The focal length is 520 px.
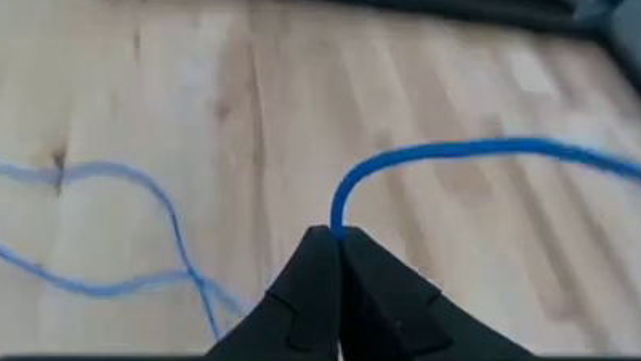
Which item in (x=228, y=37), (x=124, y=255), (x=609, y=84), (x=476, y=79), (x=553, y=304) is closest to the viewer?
(x=124, y=255)

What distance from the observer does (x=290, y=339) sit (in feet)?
0.20

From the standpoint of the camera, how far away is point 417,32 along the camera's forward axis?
514mm

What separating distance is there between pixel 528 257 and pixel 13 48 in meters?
0.40

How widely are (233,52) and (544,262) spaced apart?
0.28 meters

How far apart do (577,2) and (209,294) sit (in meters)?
0.56

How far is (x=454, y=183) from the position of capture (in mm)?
403

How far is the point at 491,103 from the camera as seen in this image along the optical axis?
0.48m

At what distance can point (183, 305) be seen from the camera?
0.28 metres

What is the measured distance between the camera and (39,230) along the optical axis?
0.28m

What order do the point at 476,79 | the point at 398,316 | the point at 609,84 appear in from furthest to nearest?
the point at 609,84, the point at 476,79, the point at 398,316

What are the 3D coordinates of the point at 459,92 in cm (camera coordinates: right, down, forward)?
(12.4, -8.0, 47.6)

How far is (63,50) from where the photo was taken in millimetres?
366

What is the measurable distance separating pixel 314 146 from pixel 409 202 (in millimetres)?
79

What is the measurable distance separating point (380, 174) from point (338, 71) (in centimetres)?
11.0

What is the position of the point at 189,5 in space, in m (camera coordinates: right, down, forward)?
(-0.114, -0.152, 0.439)

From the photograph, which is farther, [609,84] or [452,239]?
[609,84]

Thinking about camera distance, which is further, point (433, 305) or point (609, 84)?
point (609, 84)

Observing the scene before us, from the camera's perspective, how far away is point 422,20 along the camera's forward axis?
531mm

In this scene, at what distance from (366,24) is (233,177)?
0.770 ft

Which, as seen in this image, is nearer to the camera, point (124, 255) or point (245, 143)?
point (124, 255)

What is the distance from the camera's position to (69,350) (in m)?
0.25

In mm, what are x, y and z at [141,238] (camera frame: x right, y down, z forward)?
(-105, 34, 299)
